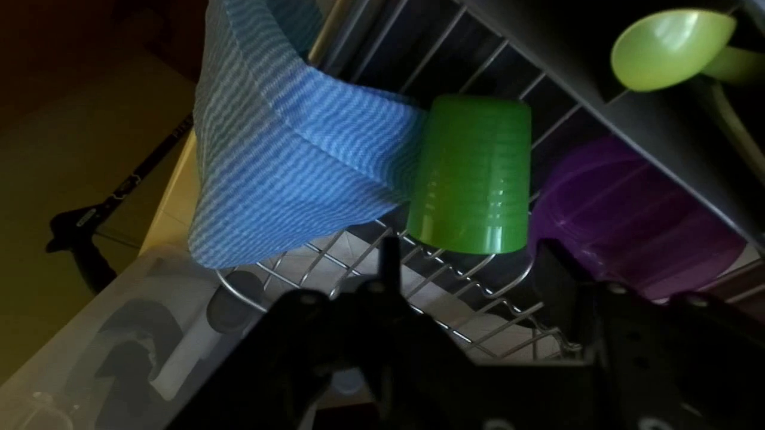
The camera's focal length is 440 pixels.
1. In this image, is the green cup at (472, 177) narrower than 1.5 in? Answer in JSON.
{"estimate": false}
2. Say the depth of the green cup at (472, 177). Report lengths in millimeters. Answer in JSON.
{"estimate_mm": 218}
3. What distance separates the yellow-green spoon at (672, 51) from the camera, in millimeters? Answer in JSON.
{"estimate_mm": 142}
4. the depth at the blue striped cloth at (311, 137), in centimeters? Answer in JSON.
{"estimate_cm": 23.8}
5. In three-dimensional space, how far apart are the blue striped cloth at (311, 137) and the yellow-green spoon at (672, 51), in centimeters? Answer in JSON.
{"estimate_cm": 16.4}
